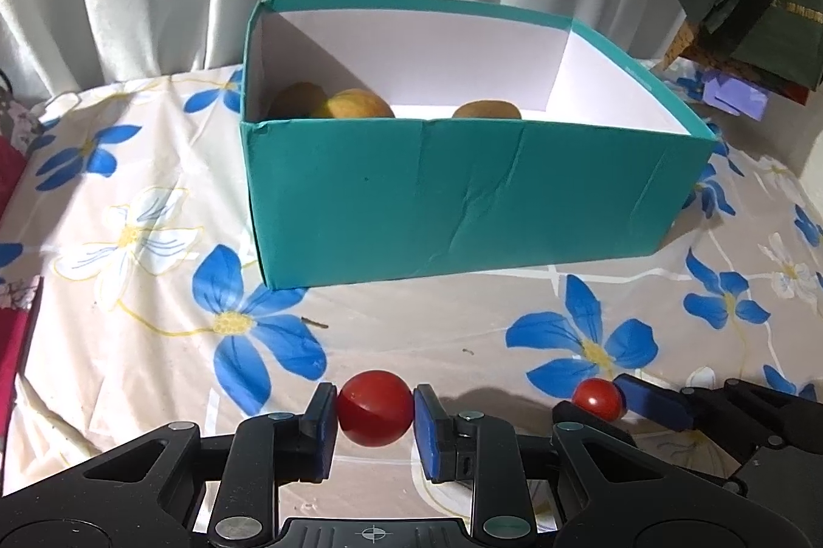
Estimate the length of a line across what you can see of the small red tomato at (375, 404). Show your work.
Actual size ≈ 2.4 cm
Endpoints: (375, 370), (375, 446)
Size in pixels = 446 - 370 = 76 px
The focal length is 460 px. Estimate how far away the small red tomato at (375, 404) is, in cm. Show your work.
Depth = focal length × actual size / size in pixels = 460 × 2.4 / 76 = 14.5 cm
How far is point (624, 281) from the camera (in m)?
0.279
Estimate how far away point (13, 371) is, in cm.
20.3
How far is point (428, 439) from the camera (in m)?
0.111
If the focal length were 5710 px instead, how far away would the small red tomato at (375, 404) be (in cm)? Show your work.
Depth = focal length × actual size / size in pixels = 5710 × 2.4 / 76 = 180.3 cm
